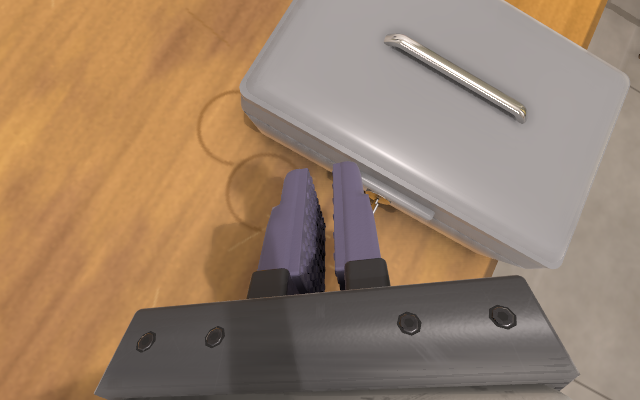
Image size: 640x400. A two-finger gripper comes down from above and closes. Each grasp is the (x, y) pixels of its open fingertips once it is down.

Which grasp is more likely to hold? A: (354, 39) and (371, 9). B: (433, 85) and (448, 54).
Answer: B

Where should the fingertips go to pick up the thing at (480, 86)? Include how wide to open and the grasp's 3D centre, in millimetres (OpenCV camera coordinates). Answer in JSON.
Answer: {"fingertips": [[447, 97], [465, 60]], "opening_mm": 30, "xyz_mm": [92, -81, 190]}

